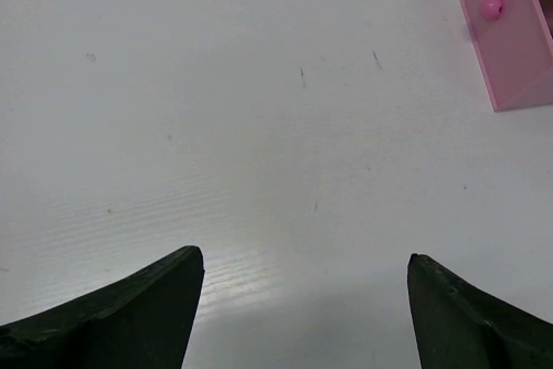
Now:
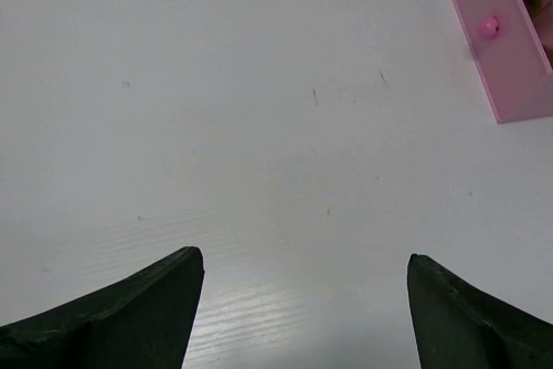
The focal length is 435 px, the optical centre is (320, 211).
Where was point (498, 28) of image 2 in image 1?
[501, 8]
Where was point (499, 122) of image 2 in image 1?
[496, 110]
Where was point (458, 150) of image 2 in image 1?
[454, 139]
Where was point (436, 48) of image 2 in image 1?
[433, 26]
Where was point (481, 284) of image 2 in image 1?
[473, 281]
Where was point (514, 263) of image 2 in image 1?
[507, 259]
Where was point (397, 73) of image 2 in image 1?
[392, 53]
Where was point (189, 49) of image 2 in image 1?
[164, 18]
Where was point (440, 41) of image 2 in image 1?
[438, 19]
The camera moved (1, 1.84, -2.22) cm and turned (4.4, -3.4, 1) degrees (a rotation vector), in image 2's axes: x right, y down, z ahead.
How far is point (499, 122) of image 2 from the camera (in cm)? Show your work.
Same point in image 1: (496, 110)
Lens distortion: small
With the camera's turn undone = (496, 110) rotated by (-4.4, 3.4, -1) degrees = (522, 139)
Disparity in x = 522 - 499 = 23 px
Pixels from centre = 522 - 320 = 202 px
Depth = (focal length * move right - pixels from centre * move ahead) / disparity = (435 * 1 - 202 * (-2.22)) / 23 = (435 - (-448.44)) / 23 = 883.44 / 23 = 38.4 cm
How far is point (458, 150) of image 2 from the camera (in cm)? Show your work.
Same point in image 1: (454, 139)
Lens distortion: small
With the camera's turn undone = (454, 139) rotated by (-4.4, 3.4, -1) degrees = (480, 169)
Disparity in x = 480 - 458 = 22 px
Pixels from centre = 480 - 320 = 160 px
Depth = (focal length * move right - pixels from centre * move ahead) / disparity = (435 * 1 - 160 * (-2.22)) / 22 = (435 - (-355.2)) / 22 = 790.2 / 22 = 35.9 cm
